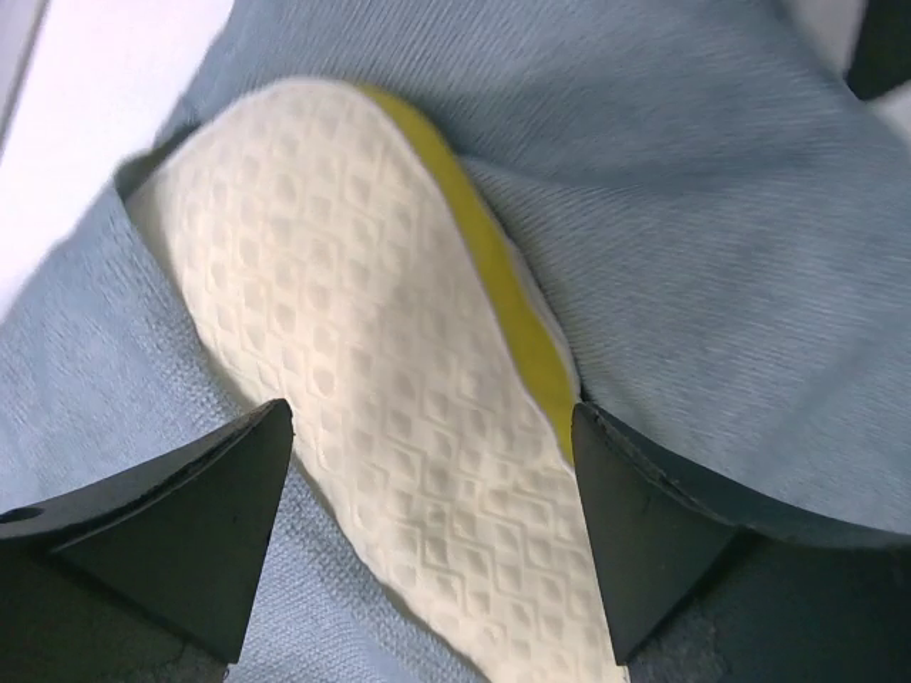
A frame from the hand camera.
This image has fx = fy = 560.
**Question:** Is the pillow at pixel [342, 285] still farther away than 0.03 metres along the line the tool tip is pointing?
**Answer:** yes

**Question:** How far should you strafe to line up with the pillow at pixel [342, 285]? I need it in m. Answer in a sentence.
**Answer:** In the left-right direction, the pillow at pixel [342, 285] is displaced from the claw by 0.035 metres left.

